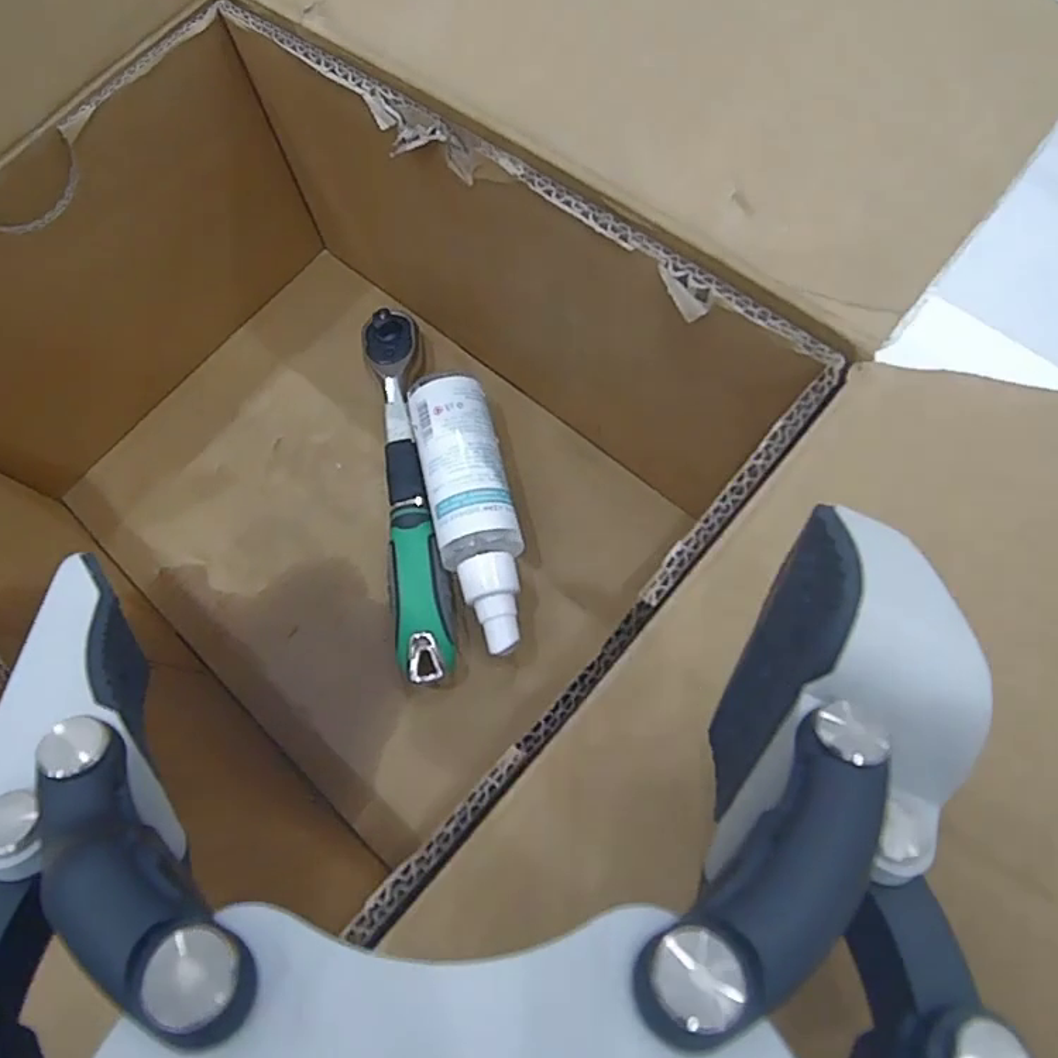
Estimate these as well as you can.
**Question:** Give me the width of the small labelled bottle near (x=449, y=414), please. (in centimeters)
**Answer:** Maybe 3.5 cm.

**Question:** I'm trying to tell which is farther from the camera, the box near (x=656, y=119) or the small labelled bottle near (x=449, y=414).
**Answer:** The small labelled bottle is the more distant one.

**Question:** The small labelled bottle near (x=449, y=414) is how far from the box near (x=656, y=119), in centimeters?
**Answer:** Looks like 15.3 cm.

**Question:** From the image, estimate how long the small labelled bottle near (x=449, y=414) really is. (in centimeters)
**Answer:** I'd say 13.1 cm.

